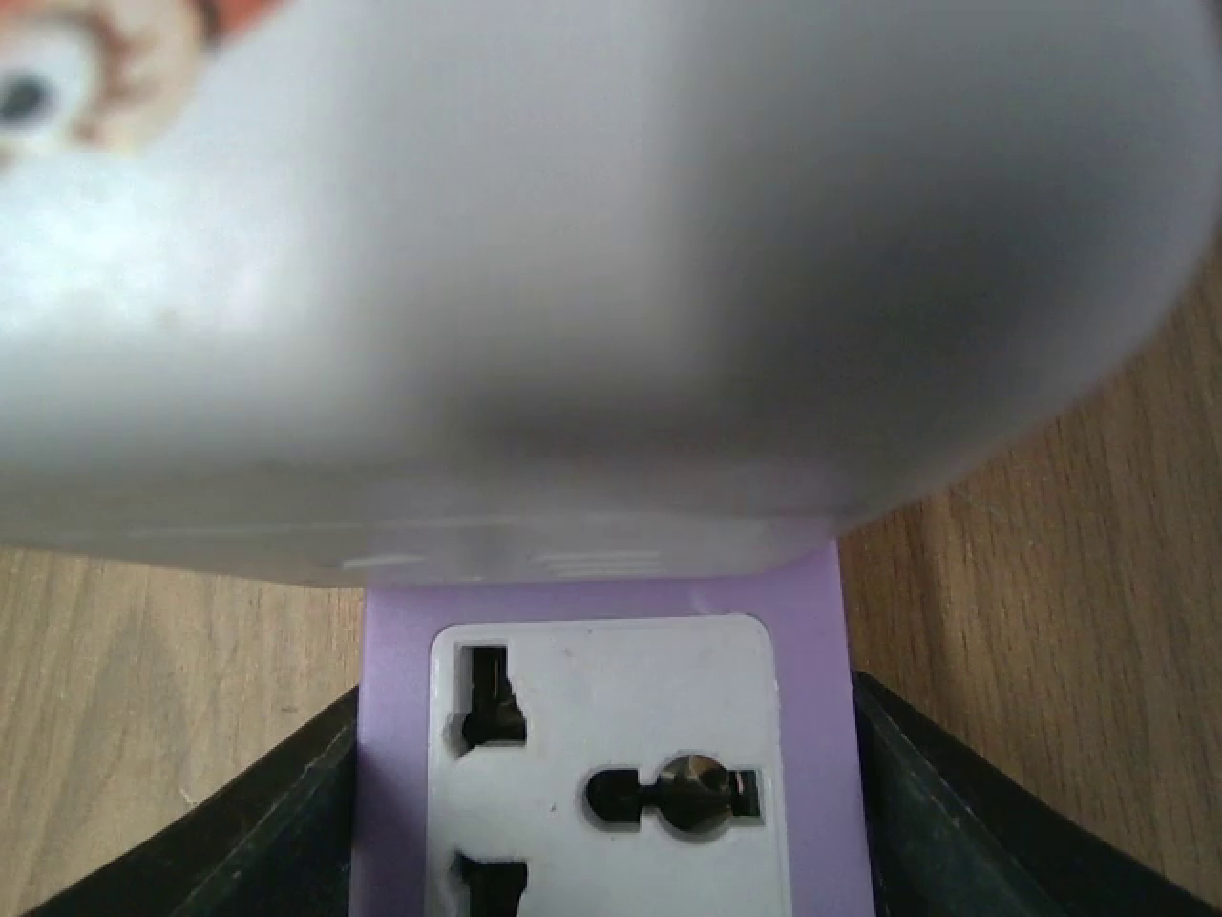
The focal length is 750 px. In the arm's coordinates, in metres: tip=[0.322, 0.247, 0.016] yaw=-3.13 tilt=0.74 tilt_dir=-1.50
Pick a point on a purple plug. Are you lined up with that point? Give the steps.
Purple plug: at (604, 747)
Spot straight below the gripper: (617, 718)
Gap right in the picture: about 0.001 m
Gap up in the picture: about -0.002 m
Picture right, in the arm's axes = (cos(yaw), sin(yaw)) = (cos(-3.13), sin(-3.13)) = (-1.000, -0.012)
Picture up, in the arm's axes = (-sin(yaw), cos(yaw)) = (0.012, -1.000)
Move = gap right * picture right + gap up * picture up = 0.001 * (-1.000, -0.012) + (-0.002) * (0.012, -1.000) = (-0.001, 0.002) m
Target = tip + move = (0.322, 0.247) + (-0.001, 0.002) = (0.321, 0.249) m
Distance to move = sqrt((-0.001)^2 + 0.002^2) = 0.002 m
Lined up (within 0.02 m)? 0.002 < 0.02, so yes
